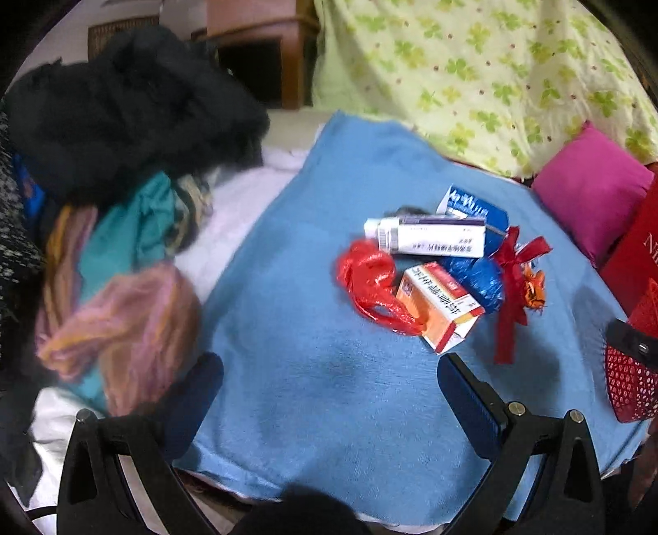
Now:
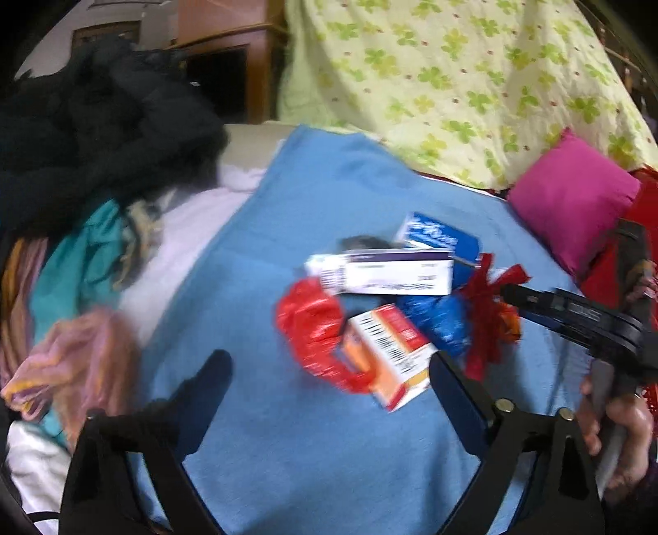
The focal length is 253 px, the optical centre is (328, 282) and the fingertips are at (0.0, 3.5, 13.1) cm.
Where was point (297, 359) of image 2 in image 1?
[357, 304]
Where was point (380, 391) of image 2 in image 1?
[430, 333]
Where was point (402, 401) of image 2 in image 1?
[449, 342]
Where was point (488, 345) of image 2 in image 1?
[517, 306]
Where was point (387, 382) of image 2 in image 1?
[437, 323]
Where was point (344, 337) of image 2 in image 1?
[398, 286]
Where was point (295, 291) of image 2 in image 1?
[352, 249]
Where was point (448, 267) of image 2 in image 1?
[483, 233]
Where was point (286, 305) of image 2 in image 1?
[345, 260]
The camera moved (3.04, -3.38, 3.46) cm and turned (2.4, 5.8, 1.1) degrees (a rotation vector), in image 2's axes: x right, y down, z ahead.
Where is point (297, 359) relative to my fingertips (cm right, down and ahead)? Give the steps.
In image 1: (357, 304)
Lens distortion: small
Without the rotation = (357, 304) rotated by (-2.4, -5.8, -1.1) degrees = (332, 314)
Shift in y = 314 - 359 = -45 px
Pixels from centre = 314 - 282 = 32 px
Depth = (focal length × move down - pixels from centre × move ahead) / shift = (253 × (-3.38) - 32 × 3.46) / (-45) = (-855.14 - 110.72) / (-45) = -965.86 / (-45) = 21.5 cm
Right of the camera ≈ -2.7 cm
Down from the camera ≈ 6.7 cm
From the fingertips = (right, down, depth) - fingertips = (-2.7, 6.7, 21.5) - (0.0, 3.5, 13.1) = (-2.7, 3.2, 8.4) cm
Between the fingers? no
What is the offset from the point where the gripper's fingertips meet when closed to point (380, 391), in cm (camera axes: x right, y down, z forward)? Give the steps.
In image 1: (430, 333)
Lens distortion: too large to triangulate
Depth ≈ 20.1 cm
Right of the camera ≈ 4.5 cm
Down from the camera ≈ 9.4 cm
From the fingertips = (right, down, depth) - fingertips = (4.5, 9.4, 20.1) - (0.0, 3.5, 13.1) = (4.5, 5.9, 7.0) cm
Between the fingers? no
